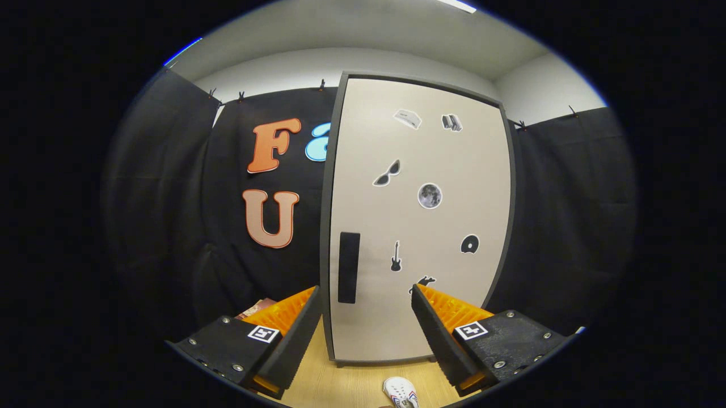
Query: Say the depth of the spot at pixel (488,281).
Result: 28.1 centimetres.
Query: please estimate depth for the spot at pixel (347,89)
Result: 26.4 centimetres.
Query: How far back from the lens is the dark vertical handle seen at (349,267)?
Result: 26.6 centimetres.
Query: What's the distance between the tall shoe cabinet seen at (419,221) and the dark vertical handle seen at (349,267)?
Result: 13.2 centimetres.
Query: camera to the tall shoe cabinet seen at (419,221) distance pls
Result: 27.3 centimetres.
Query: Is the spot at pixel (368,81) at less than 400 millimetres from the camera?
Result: Yes.
